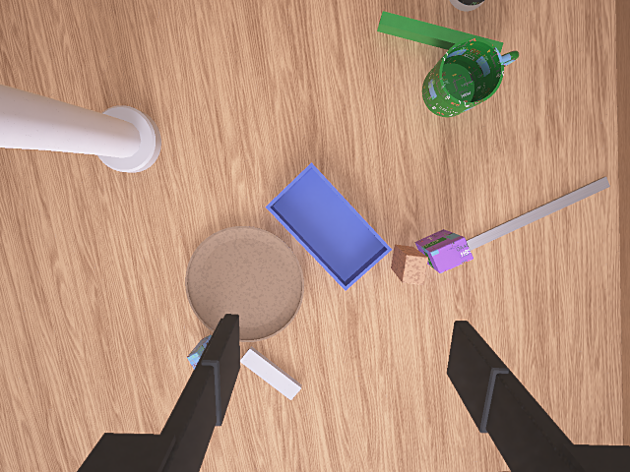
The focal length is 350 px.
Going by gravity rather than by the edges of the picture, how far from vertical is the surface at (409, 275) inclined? 90°.
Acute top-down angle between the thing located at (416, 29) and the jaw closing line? 13°.
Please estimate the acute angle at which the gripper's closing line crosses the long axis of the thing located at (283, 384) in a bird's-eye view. 37°.
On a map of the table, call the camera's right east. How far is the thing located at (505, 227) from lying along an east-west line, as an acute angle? 26°.
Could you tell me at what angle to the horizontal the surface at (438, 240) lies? 90°.
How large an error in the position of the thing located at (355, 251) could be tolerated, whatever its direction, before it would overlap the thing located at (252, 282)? 2 cm.
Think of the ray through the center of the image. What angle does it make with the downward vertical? 8°.
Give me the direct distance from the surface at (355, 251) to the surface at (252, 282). 16 cm.
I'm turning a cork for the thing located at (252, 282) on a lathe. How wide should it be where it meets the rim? 17 cm.
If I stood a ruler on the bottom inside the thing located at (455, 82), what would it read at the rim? 7 cm.
